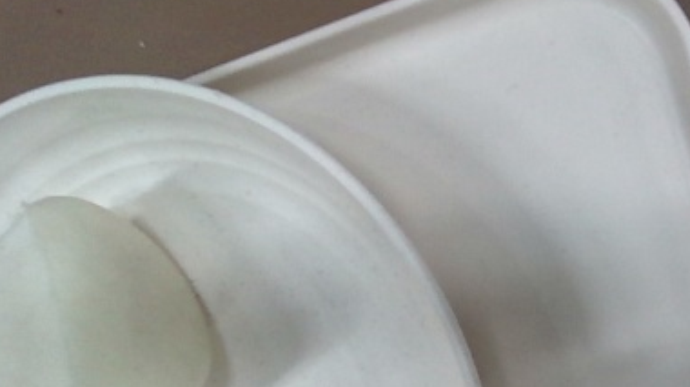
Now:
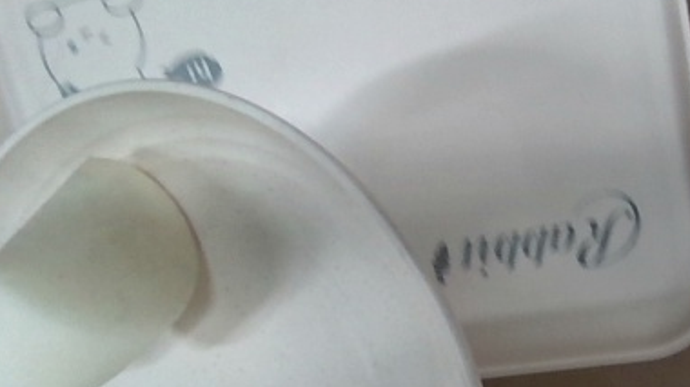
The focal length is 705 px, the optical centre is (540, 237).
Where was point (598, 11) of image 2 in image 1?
[638, 327]
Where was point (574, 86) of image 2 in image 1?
out of view
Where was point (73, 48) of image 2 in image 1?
out of view
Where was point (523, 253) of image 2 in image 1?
out of view
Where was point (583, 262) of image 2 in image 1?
out of view
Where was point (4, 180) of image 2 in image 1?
out of view
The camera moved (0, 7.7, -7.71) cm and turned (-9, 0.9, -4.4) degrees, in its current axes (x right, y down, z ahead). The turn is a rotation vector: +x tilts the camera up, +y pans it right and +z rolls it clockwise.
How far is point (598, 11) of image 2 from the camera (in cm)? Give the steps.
In image 1: (638, 327)
Lens distortion: small
With the camera's turn undone = (638, 327) rotated by (9, -0.9, 4.4) degrees = (623, 223)
Disparity in y = 223 - 11 = 212 px
Pixels from centre = 223 - 237 = -14 px
Depth = (focal length * move down - pixels from centre * move ahead) / disparity = (705 * 7.7 - (-14) * (-7.71)) / 212 = (5428.5 - 107.94) / 212 = 5320.56 / 212 = 25.1 cm
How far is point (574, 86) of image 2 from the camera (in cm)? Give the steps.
In image 1: out of view, so can't triangulate
Depth ~ 25.8 cm
